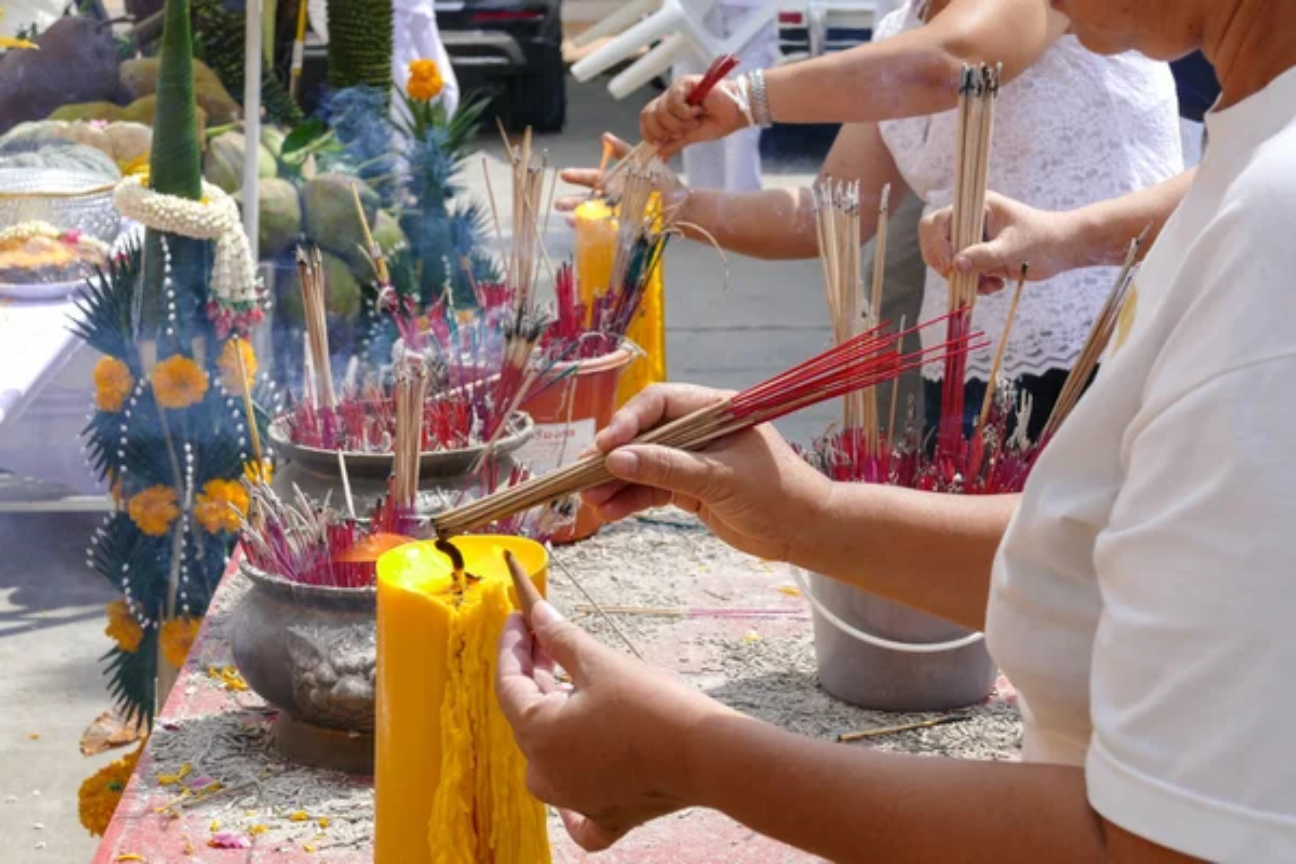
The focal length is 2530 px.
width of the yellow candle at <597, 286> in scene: 0.07 m
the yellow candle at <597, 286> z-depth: 2.38 m
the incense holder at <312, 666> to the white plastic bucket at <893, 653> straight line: 0.43 m
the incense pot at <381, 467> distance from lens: 1.88 m
